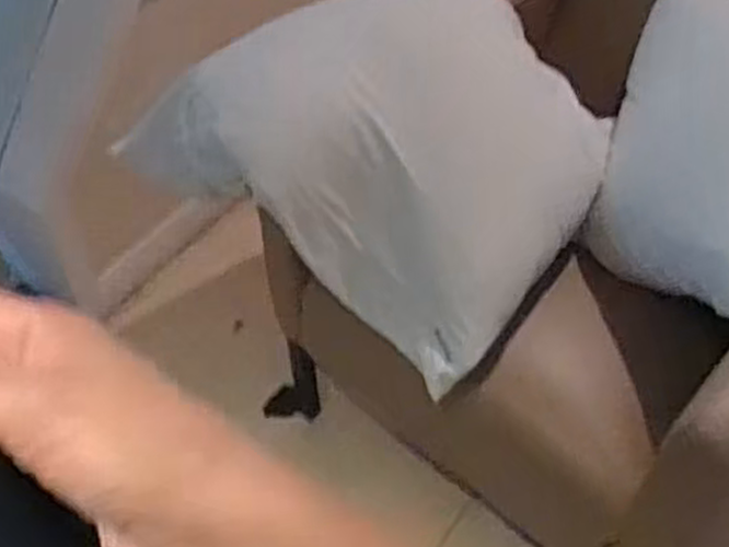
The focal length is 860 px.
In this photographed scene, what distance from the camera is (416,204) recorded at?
98.2 centimetres

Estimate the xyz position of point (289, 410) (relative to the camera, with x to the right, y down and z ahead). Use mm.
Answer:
(-141, 258, 1620)

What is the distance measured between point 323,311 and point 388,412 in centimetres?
20.3

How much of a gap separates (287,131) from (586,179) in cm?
37.5

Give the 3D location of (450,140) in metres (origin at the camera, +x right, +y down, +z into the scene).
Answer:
(0.096, -0.149, 0.964)

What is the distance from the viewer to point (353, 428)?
153.6 cm

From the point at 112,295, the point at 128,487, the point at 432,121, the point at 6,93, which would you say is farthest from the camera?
the point at 112,295

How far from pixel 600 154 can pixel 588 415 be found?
1.098ft

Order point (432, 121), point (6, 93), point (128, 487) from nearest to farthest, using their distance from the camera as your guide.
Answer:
point (128, 487), point (432, 121), point (6, 93)

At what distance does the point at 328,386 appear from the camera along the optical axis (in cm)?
153.9

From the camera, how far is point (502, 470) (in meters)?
1.29

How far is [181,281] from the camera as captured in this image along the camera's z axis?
182.6 cm

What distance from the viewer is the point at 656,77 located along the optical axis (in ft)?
3.56

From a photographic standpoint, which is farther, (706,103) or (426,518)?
(426,518)

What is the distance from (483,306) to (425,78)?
271 mm

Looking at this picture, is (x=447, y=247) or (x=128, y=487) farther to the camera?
(x=447, y=247)

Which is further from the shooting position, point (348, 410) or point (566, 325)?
point (348, 410)

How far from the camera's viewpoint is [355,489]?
5.185 feet

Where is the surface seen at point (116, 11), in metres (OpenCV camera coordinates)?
(-0.433, -0.458, 1.483)

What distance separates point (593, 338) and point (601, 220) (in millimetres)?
151

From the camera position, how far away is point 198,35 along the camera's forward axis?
1.57 m

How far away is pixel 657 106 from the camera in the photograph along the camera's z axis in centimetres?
108.5

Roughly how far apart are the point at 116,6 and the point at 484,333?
914 mm
